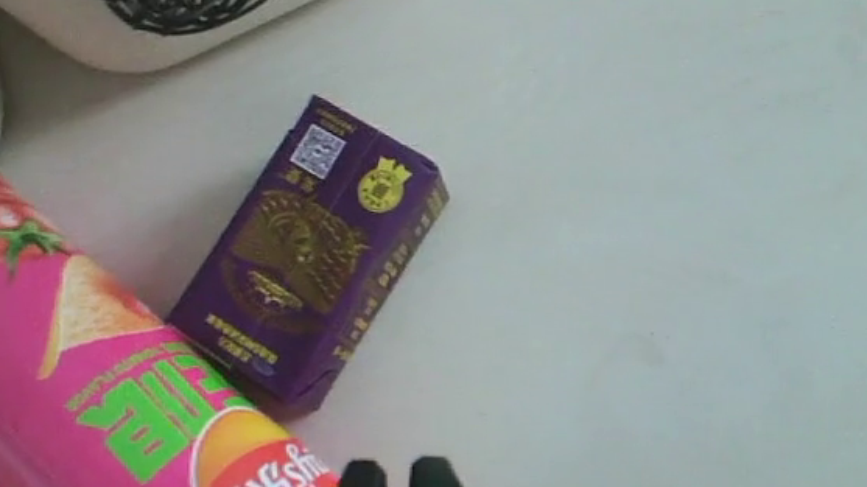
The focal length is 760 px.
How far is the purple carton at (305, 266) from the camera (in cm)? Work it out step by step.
Real size ~ 8.6 cm
Endpoints: (233, 376), (391, 137)
Apparent size = sqrt((391 - 233)**2 + (376 - 137)**2) = 287 px
Depth = focal length * real size / apparent size = 760 * 8.6 / 287 = 22.8 cm
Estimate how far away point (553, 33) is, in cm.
26.9
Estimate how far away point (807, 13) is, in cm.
25.4
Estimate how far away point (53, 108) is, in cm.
30.1
